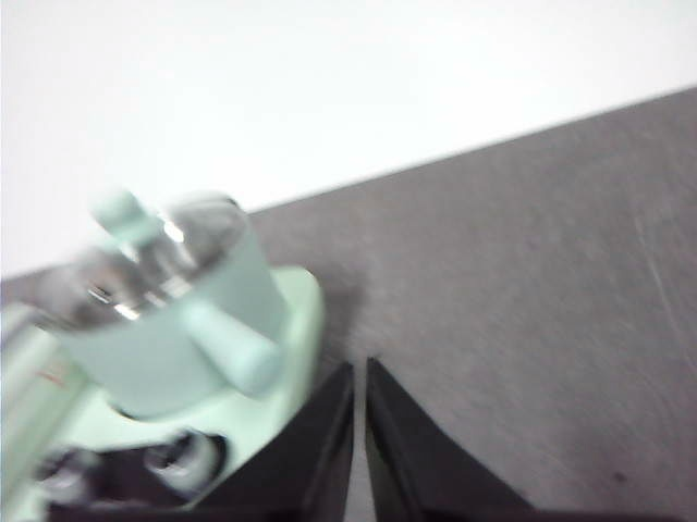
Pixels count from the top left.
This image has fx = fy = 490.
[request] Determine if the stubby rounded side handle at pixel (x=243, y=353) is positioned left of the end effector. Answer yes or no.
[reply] yes
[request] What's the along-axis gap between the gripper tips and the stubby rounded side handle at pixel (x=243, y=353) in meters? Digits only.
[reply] 0.120
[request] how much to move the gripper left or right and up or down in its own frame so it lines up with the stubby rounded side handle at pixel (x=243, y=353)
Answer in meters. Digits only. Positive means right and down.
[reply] [-0.061, 0.068]
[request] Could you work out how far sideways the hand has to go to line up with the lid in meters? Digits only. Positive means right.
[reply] -0.148
